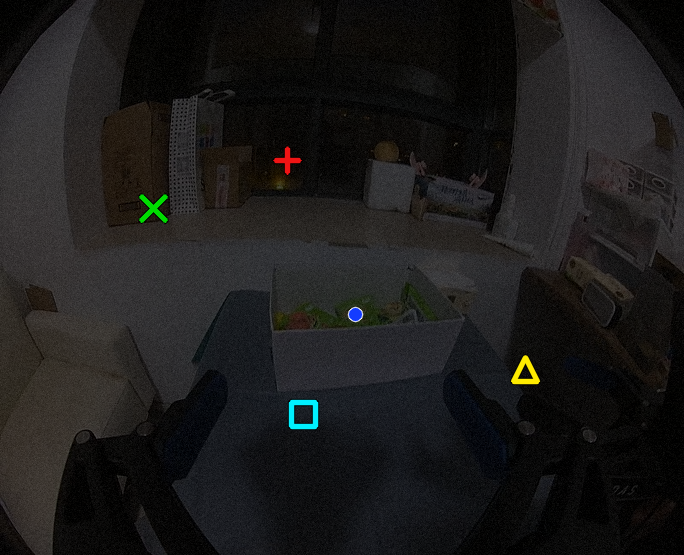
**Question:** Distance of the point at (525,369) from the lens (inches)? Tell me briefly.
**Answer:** It's roughly 37.8 in from the lens.

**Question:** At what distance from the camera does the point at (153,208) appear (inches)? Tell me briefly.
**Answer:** The depth is 24.8 in.

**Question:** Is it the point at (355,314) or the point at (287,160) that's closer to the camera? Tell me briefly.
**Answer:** the point at (355,314)

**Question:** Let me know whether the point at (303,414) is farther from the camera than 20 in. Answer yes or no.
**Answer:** no

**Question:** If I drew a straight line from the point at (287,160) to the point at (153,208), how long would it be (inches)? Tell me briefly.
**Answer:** About 22.2 in.

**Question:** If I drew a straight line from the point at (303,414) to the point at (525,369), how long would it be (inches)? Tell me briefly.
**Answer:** I'd say 44.3 in.

